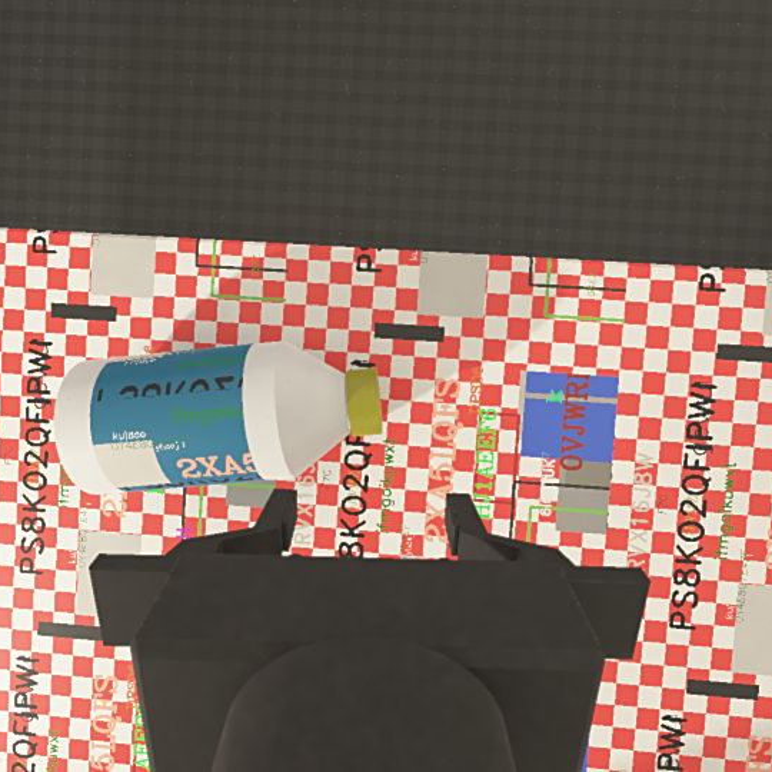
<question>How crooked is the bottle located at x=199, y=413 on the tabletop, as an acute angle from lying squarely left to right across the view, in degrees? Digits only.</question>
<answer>5</answer>
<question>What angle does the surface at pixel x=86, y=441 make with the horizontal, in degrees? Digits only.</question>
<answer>7</answer>
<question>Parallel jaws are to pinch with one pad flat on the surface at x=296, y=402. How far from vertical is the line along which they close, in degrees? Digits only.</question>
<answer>36</answer>
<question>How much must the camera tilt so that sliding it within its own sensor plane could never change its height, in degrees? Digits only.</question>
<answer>2</answer>
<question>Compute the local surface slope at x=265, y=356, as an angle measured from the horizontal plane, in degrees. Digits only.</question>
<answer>52</answer>
